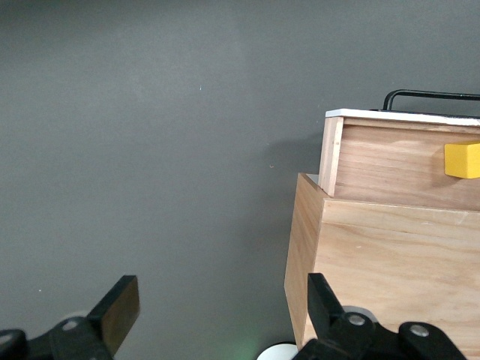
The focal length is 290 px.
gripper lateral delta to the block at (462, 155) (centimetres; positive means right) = +33.2
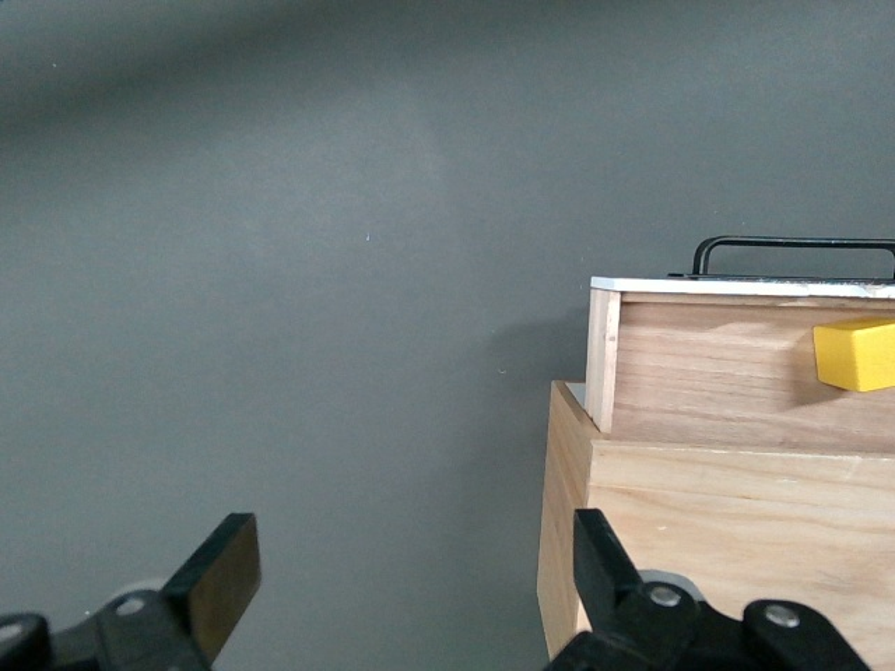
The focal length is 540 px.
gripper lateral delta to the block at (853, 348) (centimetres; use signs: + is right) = +32.4
